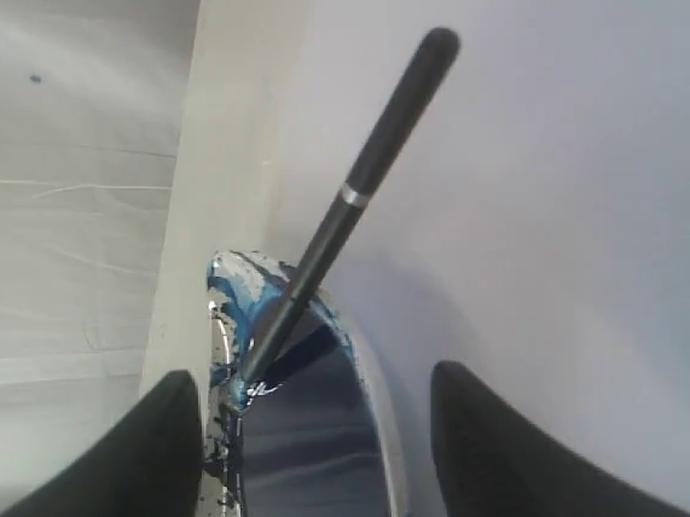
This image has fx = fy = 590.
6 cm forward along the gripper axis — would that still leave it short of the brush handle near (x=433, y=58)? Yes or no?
no
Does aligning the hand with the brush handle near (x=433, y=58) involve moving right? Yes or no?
yes
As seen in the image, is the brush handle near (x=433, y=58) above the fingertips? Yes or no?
yes
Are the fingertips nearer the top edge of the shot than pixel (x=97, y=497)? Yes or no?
yes
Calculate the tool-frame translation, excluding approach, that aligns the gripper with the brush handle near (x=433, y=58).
2.7 cm right / 6.8 cm up
